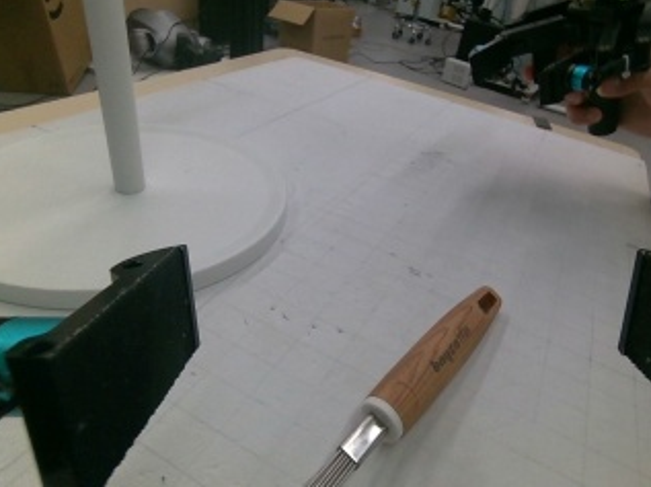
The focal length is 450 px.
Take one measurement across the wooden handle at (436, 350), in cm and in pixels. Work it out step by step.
Physical size ≈ 2.2 cm
Edge pixels: (422, 337), (457, 369)
Size in the image = √((457 - 422)² + (369 - 337)²) = 47 px
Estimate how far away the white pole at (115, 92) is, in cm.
25.3
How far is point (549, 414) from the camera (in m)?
0.216
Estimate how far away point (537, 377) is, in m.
0.234
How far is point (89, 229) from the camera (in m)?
0.258
